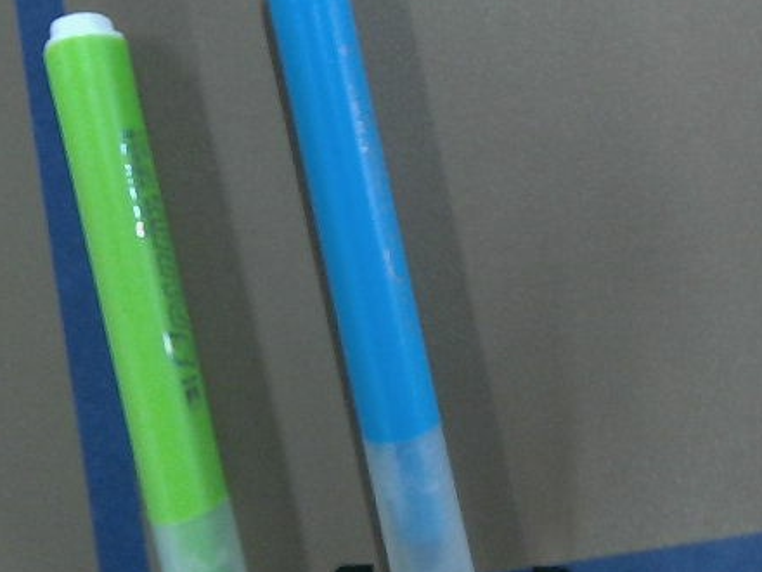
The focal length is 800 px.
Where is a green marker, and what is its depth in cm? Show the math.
Location: (187, 507)
Edge pixels: (104, 316), (183, 298)
Size in the image = sqrt((183 - 104)^2 + (316 - 298)^2) = 81 px
Physical size: about 1.5 cm
Depth = focal length * physical size / size in the image = 800 * 1.5 / 81 = 14.8 cm
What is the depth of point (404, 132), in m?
0.165
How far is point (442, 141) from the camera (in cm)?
16.5
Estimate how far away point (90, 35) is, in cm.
15.4
